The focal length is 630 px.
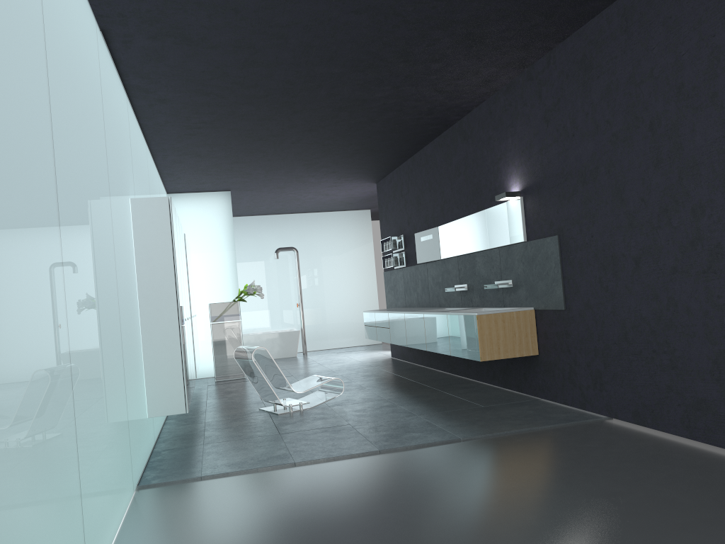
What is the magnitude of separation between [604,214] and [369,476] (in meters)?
3.27

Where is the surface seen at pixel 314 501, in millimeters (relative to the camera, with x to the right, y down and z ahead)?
(-341, 1520, 4417)

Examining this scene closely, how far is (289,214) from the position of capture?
671 inches

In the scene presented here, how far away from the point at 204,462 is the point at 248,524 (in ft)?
5.98

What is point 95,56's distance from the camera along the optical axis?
4.84 m

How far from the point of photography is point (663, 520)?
355 centimetres

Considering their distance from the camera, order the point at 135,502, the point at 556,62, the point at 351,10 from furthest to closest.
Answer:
1. the point at 556,62
2. the point at 351,10
3. the point at 135,502

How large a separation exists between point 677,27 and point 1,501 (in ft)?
17.4

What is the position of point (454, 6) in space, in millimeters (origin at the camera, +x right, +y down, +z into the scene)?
(790, -2384, 5367)

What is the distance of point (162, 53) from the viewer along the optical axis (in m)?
5.81

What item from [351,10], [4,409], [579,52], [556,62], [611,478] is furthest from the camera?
[556,62]

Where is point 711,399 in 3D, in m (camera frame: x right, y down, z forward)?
(2.68, 0.87, 4.83)

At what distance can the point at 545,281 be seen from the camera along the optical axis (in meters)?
7.04

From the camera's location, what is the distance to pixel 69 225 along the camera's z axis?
3.42m

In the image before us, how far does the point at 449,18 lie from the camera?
559 centimetres

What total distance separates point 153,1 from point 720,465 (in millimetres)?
5409

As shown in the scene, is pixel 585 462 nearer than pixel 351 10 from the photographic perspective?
Yes

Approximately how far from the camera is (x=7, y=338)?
7.41 feet

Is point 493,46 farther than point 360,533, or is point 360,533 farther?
point 493,46

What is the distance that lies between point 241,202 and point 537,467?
1121 cm

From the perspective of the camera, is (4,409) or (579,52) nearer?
(4,409)

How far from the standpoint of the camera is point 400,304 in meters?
12.6

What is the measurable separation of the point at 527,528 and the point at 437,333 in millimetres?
4953
